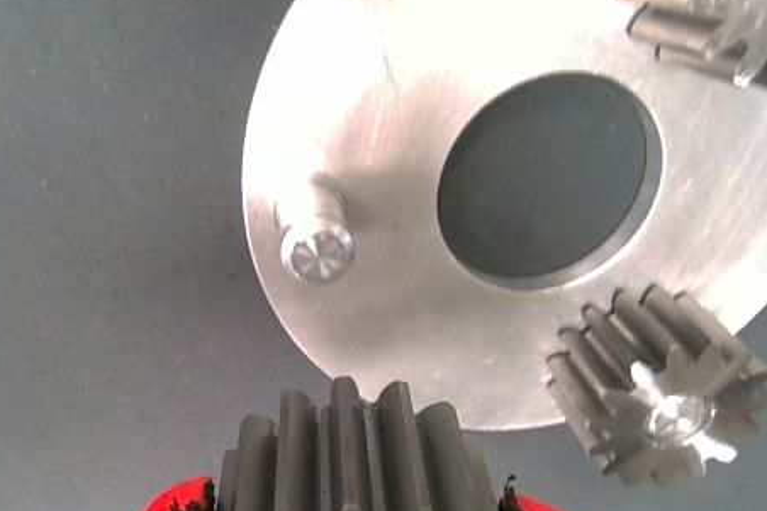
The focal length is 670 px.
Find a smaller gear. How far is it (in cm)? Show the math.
Pixel: (659, 391)
Edges: (585, 324), (730, 460)
Size in the image = √((730 − 585)² + (460 − 324)²) = 199 px
True size ≈ 4.6 cm
Distance = focal length × true size / size in the image = 670 × 4.6 / 199 = 15.5 cm
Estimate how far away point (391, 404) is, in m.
0.092
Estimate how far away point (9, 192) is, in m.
0.153
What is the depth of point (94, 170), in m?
0.151
